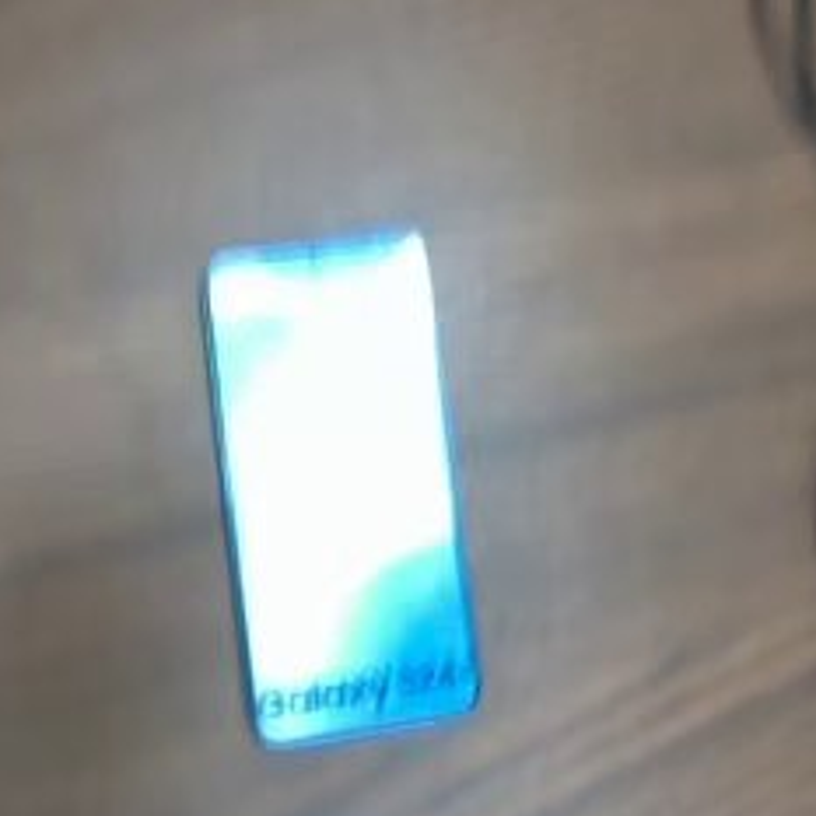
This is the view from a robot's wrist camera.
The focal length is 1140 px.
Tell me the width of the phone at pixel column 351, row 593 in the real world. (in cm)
about 7.6 cm
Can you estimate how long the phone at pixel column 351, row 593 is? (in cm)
about 16.4 cm
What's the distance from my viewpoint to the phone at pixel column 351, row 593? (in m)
about 0.373 m
